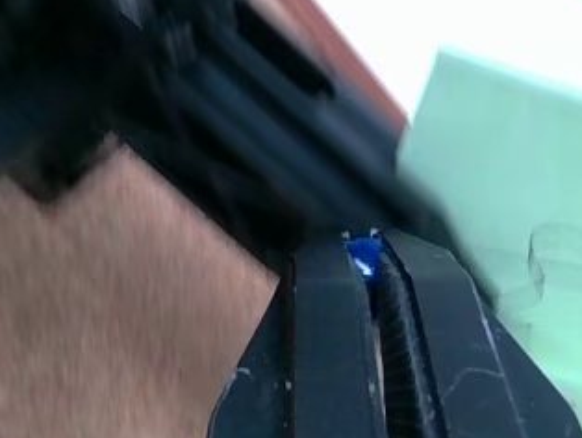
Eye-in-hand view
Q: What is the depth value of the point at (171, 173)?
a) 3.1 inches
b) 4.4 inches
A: b
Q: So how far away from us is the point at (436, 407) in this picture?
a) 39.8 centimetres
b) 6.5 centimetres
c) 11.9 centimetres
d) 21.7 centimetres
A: b
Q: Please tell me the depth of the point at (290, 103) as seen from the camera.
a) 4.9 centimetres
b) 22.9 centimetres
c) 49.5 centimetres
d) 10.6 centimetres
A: d
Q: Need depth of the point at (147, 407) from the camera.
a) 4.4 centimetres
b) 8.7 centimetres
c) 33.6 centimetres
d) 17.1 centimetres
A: d
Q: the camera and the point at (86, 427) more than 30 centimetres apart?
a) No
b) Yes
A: a
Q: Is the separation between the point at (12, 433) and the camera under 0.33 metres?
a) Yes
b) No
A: a
